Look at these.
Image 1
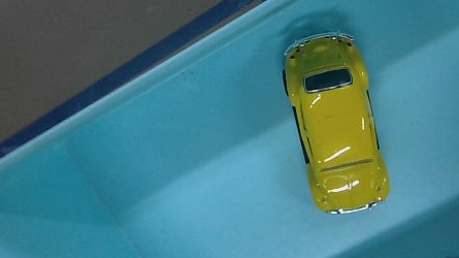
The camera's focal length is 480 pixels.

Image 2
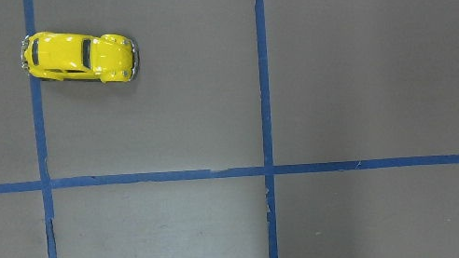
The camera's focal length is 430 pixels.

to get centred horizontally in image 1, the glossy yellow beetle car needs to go left.
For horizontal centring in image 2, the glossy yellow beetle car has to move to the right.
